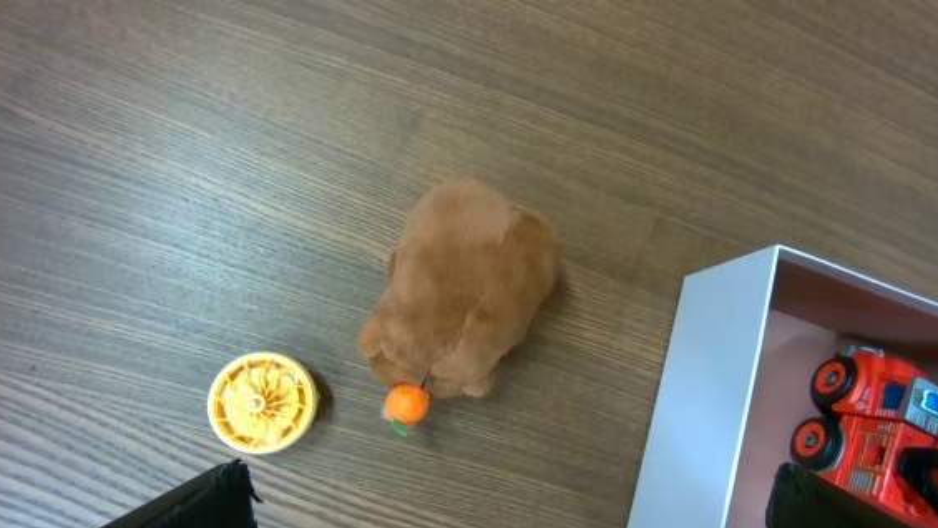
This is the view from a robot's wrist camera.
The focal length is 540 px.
the red toy @ (x=890, y=412) left or right of hand: right
the brown plush bear @ (x=473, y=268) horizontal side vs hand: left
tool tip to the red toy @ (x=890, y=412) along axis: 6.8 inches
the brown plush bear @ (x=473, y=268) distance along gripper axis: 5.8 inches
